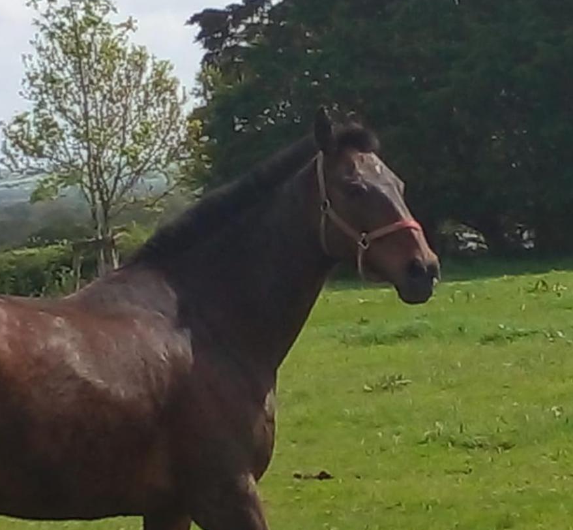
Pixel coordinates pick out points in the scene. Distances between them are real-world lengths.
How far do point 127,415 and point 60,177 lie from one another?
3015cm

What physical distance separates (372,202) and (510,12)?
1231 inches

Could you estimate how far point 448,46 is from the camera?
1446 inches

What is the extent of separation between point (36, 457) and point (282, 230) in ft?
5.30

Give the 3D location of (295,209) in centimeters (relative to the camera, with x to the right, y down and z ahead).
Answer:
(4, -25, 655)

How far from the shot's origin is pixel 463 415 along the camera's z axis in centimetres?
1397

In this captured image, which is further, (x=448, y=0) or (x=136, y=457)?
(x=448, y=0)

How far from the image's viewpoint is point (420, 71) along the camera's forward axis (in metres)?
37.4

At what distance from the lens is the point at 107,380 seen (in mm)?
5789

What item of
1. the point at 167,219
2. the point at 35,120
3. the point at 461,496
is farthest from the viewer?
the point at 35,120

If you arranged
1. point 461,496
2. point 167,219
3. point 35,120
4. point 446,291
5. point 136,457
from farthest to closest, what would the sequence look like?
1. point 35,120
2. point 446,291
3. point 461,496
4. point 167,219
5. point 136,457

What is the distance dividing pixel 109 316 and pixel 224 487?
2.83 ft

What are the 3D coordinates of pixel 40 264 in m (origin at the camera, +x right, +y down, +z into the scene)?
(-4.94, -0.02, 29.18)

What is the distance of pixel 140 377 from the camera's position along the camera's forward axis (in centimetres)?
592

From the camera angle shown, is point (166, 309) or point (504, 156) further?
point (504, 156)

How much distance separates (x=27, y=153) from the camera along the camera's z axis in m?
35.9

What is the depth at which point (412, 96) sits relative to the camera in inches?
1470

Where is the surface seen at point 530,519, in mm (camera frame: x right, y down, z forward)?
(1706, 1773, 10254)

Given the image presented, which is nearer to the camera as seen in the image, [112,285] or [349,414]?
[112,285]

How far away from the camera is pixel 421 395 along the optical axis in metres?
15.2

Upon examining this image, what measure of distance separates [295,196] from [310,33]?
33155mm

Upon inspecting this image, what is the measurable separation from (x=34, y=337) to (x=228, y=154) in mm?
33202

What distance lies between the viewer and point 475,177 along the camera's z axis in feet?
121
